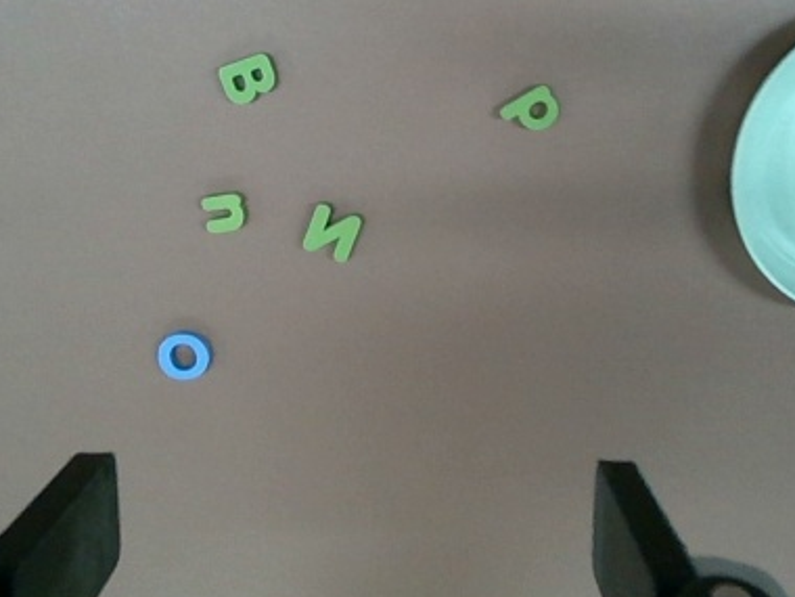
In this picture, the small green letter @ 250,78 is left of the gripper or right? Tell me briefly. left
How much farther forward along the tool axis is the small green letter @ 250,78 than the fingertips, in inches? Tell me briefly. Looks like 12.9 inches.
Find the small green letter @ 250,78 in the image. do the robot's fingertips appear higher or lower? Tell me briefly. In the image, the robot's fingertips appear lower than the small green letter @ 250,78.
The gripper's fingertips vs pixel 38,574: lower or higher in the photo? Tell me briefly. In the photo, the gripper's fingertips appear higher than pixel 38,574.
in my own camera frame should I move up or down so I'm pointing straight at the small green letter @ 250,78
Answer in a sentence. The gripper should go up.
